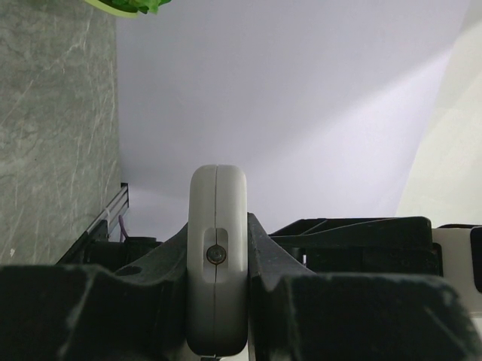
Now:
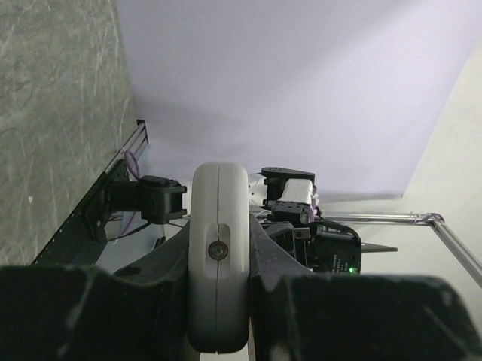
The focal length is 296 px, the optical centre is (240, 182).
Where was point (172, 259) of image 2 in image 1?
on the gripper
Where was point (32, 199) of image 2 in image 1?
[13, 252]
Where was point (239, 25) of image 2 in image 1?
[228, 102]
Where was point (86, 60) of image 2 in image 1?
[86, 120]
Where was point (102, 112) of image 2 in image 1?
[92, 170]
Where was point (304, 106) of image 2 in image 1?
[284, 176]
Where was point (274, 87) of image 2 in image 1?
[257, 158]
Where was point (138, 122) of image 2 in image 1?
[122, 185]
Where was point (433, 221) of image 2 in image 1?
hidden
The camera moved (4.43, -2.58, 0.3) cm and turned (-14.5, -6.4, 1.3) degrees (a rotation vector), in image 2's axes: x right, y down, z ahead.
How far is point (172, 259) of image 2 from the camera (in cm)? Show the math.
In image 1: it moves with the camera, so can't triangulate
Depth by eye ≈ 8.6 cm
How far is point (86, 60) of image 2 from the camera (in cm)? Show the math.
In image 1: (86, 120)
Lens distortion: small
Corrected for the turn = (86, 120) rotated by (14.5, 6.4, -1.3) degrees = (113, 45)
Parallax in x = 113 - 86 = 27 px
Pixels from centre = 113 - 240 = -127 px
Depth = (focal length · move right - pixels from centre · move ahead) / parallax = (296 · 4.43 - (-127) · 0.3) / 27 = (1311.28 - (-38.1)) / 27 = 1349.38 / 27 = 50.0 cm
